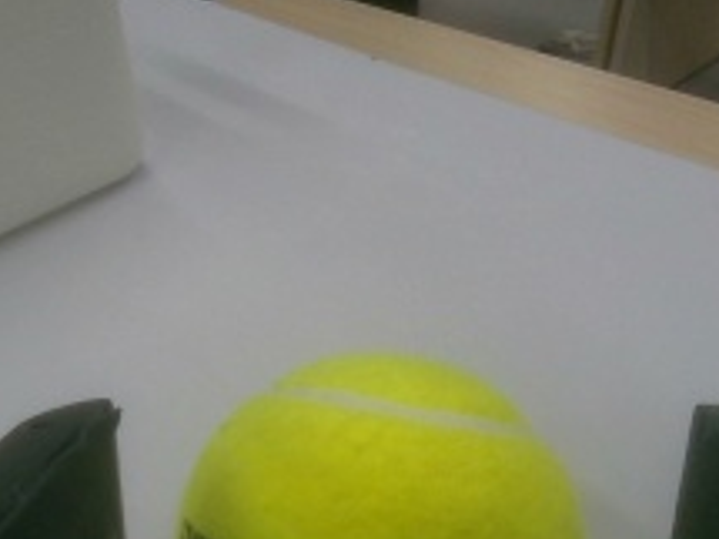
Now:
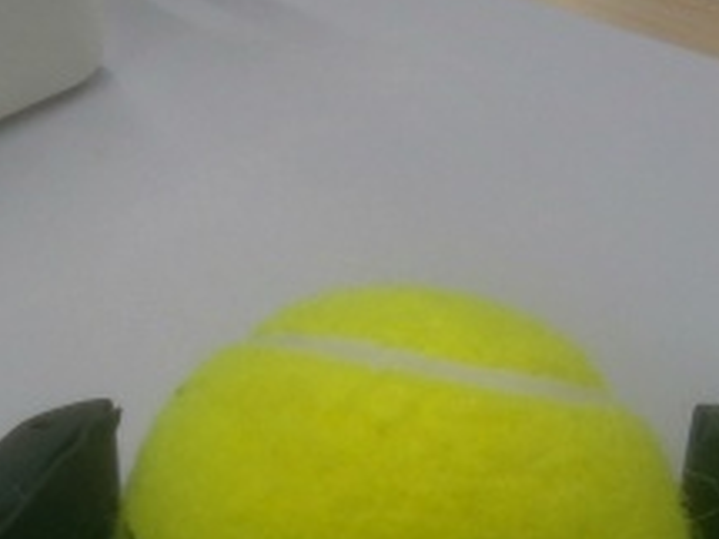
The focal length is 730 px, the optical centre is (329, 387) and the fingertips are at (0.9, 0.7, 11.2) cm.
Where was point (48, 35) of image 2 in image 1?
[99, 140]
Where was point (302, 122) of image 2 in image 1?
[315, 211]
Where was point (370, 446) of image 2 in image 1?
[350, 459]
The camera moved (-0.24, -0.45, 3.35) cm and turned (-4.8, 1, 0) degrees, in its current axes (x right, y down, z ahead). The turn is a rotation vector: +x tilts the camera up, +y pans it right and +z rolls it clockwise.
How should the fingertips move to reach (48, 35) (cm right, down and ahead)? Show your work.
In image 1: (99, 140)
Lens distortion: small
With the camera's turn undone = (99, 140) rotated by (4.8, -1, 0) degrees = (77, 68)
Disparity in y = 68 - 35 = 33 px
Pixels from centre = 68 - 387 = -319 px
Depth = (focal length × move down - pixels from centre × move ahead) / disparity = (730 × (-0.45) - (-319) × 3.35) / 33 = (-328.5 - (-1068.65)) / 33 = 740.15 / 33 = 22.4 cm
Right of the camera ≈ -8.7 cm
Down from the camera ≈ -11.0 cm
From the fingertips = (right, down, depth) - fingertips = (-8.7, -11.0, 22.4) - (0.9, 0.7, 11.2) = (-9.6, -11.7, 11.2) cm
Between the fingers? no
